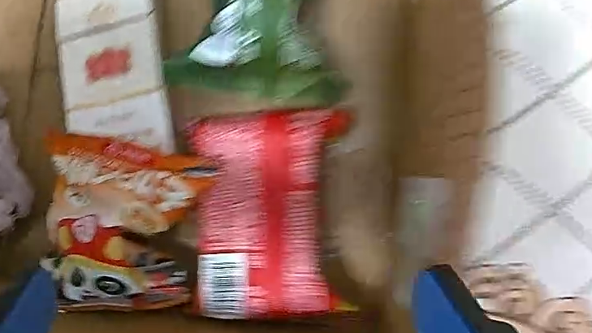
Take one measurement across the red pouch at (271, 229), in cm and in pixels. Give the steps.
True span ≈ 9.1 cm
Opposite edges: (268, 112), (275, 318)
Span in the image = sqrt((275 - 268)^2 + (318 - 112)^2) = 206 px
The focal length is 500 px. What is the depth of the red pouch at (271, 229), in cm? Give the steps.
Depth = focal length * true span / span in the image = 500 * 9.1 / 206 = 22.1 cm
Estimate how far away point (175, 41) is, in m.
0.26
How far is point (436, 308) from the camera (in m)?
0.10
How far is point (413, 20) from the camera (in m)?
0.23
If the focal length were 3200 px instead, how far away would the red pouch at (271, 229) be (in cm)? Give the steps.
Depth = focal length * true span / span in the image = 3200 * 9.1 / 206 = 141.4 cm
